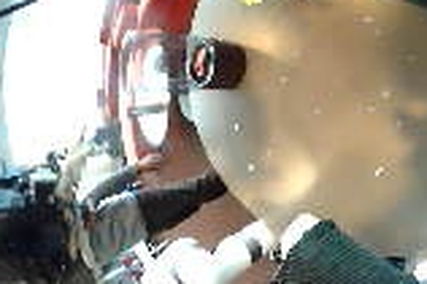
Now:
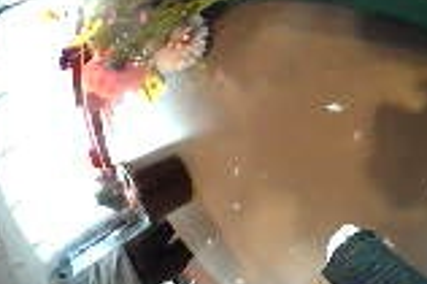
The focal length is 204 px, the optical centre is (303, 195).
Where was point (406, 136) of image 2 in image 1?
[399, 35]
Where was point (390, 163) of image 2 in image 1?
[390, 47]
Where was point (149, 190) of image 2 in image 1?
[221, 57]
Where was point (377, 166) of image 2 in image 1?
[383, 48]
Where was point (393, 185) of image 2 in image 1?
[390, 57]
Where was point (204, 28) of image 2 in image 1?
out of view
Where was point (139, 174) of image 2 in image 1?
[217, 45]
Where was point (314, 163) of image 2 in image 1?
[350, 46]
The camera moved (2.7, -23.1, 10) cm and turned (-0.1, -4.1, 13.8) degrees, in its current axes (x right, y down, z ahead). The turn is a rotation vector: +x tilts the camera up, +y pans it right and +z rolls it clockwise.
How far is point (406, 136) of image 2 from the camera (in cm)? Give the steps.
Match in image 1: (399, 35)
Lens distortion: too large to triangulate
Depth ≈ 13.0 cm
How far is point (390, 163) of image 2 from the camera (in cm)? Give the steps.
Match in image 1: (390, 47)
Lens distortion: too large to triangulate
Depth ≈ 14.5 cm
